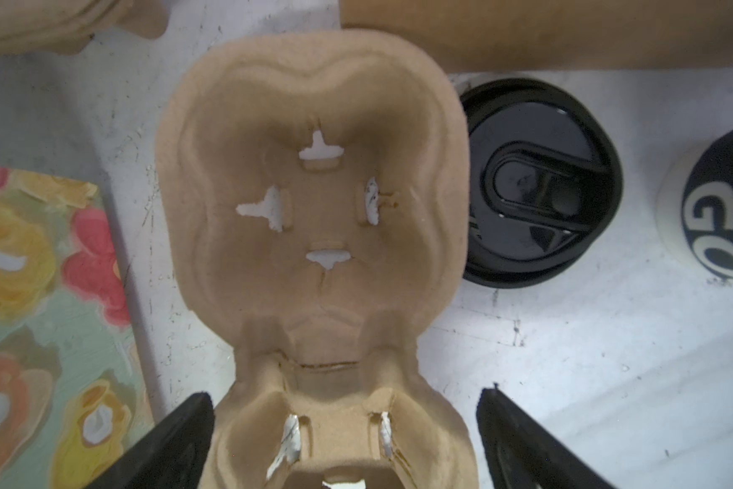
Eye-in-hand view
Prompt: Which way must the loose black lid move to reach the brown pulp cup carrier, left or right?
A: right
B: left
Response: B

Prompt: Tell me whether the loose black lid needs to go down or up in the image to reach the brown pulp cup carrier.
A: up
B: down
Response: A

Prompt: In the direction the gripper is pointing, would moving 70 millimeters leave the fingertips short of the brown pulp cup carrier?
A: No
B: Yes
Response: A

